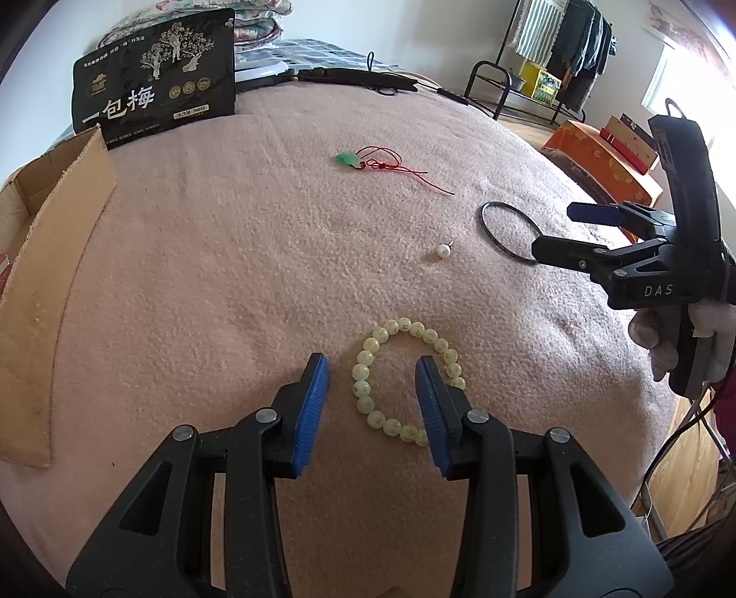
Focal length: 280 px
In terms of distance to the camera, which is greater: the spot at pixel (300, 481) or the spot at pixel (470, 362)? The spot at pixel (470, 362).
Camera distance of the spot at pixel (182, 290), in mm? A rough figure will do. 133 millimetres.
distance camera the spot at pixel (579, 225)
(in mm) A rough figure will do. 260 millimetres.
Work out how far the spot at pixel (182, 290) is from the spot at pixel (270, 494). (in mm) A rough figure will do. 125 millimetres.
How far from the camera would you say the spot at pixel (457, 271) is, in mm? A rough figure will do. 176 millimetres.
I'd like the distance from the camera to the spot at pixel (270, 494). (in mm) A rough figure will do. 50 millimetres.
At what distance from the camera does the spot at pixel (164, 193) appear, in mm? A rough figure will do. 176 millimetres.
